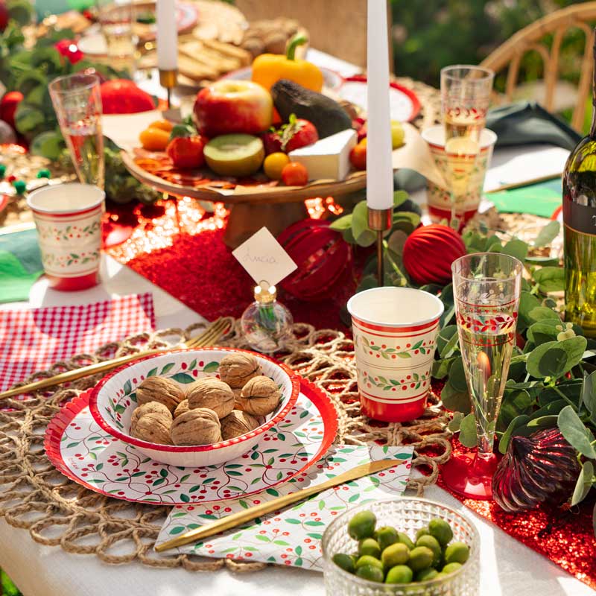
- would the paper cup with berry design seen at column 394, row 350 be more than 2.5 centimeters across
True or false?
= True.
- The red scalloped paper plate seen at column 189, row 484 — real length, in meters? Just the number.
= 0.206
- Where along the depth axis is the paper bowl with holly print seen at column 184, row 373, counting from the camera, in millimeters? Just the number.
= 1111
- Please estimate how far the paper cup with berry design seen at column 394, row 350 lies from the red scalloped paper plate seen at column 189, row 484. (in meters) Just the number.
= 0.192
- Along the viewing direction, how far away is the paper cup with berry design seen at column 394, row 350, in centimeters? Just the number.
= 106.5
